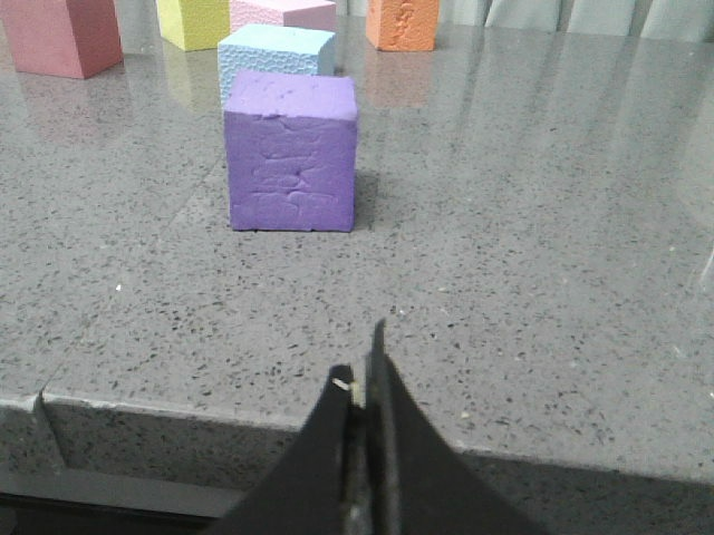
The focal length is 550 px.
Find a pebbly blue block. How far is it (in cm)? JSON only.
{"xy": [261, 47], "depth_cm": 32.1}
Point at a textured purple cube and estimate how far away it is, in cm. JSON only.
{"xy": [291, 123], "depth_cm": 23.8}
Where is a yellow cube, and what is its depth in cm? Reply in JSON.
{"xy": [194, 25], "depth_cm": 51.2}
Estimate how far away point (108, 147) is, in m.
0.336
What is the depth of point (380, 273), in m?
0.243
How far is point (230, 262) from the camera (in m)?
0.244
